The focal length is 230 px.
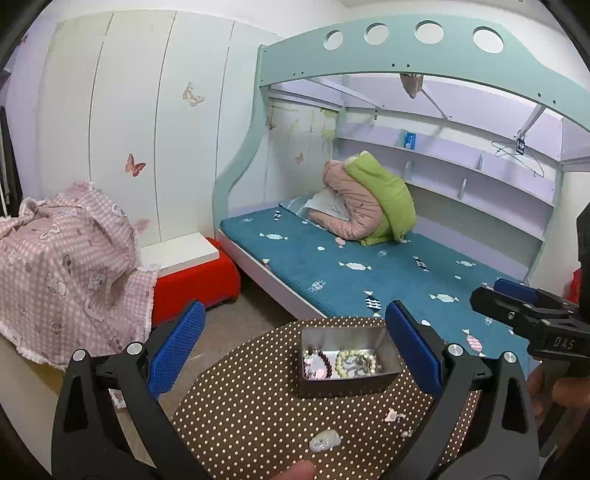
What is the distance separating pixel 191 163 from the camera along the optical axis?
3.935 feet

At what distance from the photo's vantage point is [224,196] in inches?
56.06

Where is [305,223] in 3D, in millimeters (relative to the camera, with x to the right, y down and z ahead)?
(71, -95, 1563)

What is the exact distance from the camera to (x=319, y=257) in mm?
1196

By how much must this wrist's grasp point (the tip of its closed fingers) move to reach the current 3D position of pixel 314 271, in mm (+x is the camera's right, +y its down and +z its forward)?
(92, 129, 944)

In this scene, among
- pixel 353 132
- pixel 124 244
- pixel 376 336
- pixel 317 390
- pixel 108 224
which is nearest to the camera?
pixel 317 390

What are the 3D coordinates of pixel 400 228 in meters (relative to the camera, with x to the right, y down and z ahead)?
(0.667, -0.060, 1.334)

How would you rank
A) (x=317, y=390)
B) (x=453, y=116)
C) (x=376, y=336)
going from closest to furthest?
(x=317, y=390), (x=376, y=336), (x=453, y=116)

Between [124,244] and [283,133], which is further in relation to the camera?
[283,133]

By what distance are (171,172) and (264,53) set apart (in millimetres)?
966

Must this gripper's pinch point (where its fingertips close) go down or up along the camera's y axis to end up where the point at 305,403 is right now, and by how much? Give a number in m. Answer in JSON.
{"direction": "down", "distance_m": 0.207}

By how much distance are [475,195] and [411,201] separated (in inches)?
19.69

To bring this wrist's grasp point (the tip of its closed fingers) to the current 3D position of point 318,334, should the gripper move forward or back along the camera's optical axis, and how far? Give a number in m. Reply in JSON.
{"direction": "forward", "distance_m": 0.201}

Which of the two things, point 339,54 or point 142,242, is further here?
point 142,242

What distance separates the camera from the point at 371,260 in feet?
3.967

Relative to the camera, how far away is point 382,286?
1004 mm

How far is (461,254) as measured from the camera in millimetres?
1343

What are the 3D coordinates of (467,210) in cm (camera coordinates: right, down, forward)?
(122.9, -19.4, 127.3)

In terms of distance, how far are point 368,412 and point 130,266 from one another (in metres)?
1.088

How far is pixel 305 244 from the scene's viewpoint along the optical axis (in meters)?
1.304

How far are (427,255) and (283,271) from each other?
3.146ft

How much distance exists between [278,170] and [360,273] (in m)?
0.998

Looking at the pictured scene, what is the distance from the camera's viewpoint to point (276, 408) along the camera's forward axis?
25.4 centimetres

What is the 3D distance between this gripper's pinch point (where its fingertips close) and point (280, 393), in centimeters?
24.8

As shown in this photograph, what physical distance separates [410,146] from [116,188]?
1.929m

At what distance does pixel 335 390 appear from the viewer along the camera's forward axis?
10.30 inches

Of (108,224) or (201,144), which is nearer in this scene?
(108,224)
